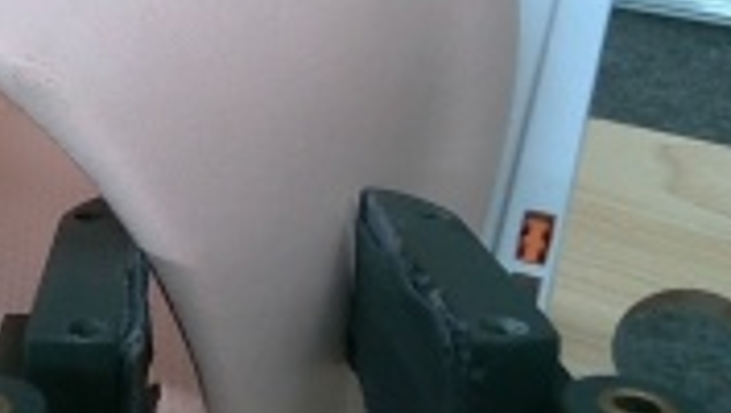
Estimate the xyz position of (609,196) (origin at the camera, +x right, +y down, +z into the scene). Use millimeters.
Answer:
(87, -4, 356)

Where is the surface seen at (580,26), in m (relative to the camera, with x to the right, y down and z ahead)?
(0.038, -0.033, 0.177)

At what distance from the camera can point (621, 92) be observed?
114.6 cm

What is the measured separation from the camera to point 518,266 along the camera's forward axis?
14.3 centimetres

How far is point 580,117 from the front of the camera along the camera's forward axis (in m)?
0.165

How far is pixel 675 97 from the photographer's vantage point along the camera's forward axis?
113.7 cm

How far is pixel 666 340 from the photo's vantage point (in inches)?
13.07

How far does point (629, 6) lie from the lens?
1.208 meters

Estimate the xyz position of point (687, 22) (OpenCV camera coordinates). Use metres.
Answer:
(0.379, -0.222, 1.189)

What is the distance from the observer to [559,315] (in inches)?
13.13

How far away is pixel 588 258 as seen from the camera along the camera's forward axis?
344 millimetres

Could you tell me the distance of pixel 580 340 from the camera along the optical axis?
0.328 m
